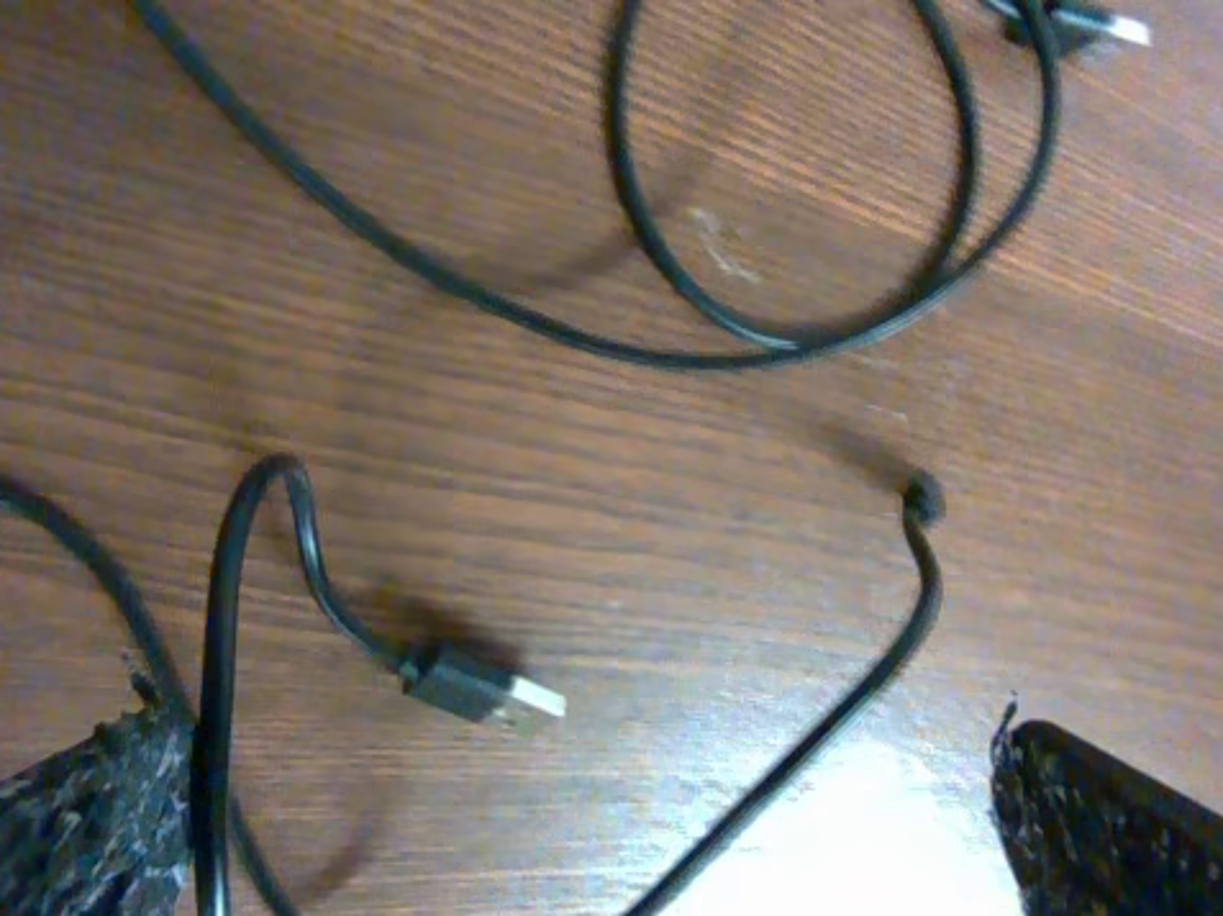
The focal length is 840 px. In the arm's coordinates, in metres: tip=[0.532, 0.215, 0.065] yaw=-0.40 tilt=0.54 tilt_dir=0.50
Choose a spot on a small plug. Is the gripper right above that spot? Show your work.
Small plug: at (449, 681)
Where the gripper would land: (481, 617)
Gap right in the image ~ -0.007 m
Gap up in the image ~ -0.011 m
Image right, in the arm's axes = (cos(yaw), sin(yaw)) = (cos(-0.40), sin(-0.40)) = (0.921, -0.389)
Image up, in the arm's axes = (-sin(yaw), cos(yaw)) = (0.389, 0.921)
Move = gap right * image right + gap up * image up = -0.007 * (0.921, -0.389) + (-0.011) * (0.389, 0.921) = (-0.011, -0.007) m
Target = tip + move = (0.532, 0.215) + (-0.011, -0.007) = (0.521, 0.208) m
Distance to move = sqrt((-0.011)**2 + (-0.007)**2) = 0.013 m
Lined up (within 0.02 m)? 0.013 < 0.02, so yes
